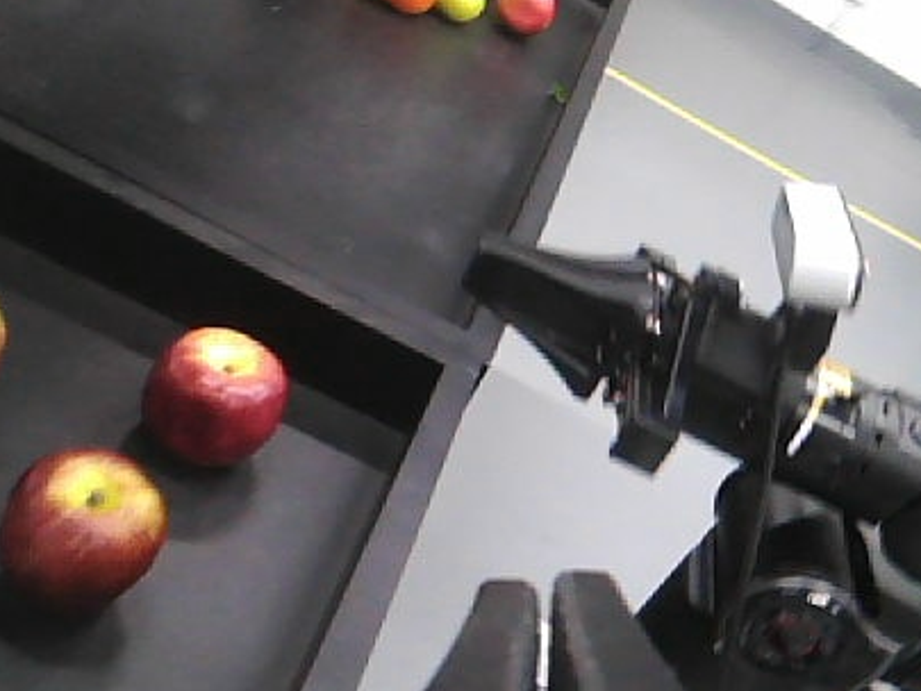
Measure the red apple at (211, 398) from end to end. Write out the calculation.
Actual span ≈ 8.1 cm
Endpoints: (164, 446), (264, 346)
Span in the image = √((264 - 164)² + (446 - 346)²) = 141 px
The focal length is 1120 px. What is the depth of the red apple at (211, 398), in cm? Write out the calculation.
Depth = focal length · actual span / span in the image = 1120 · 8.1 / 141 = 64.3 cm
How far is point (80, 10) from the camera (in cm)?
109.7
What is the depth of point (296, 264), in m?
0.778
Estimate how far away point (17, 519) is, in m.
0.532
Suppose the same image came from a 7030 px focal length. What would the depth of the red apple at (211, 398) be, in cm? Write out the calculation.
Depth = focal length · actual span / span in the image = 7030 · 8.1 / 141 = 403.9 cm
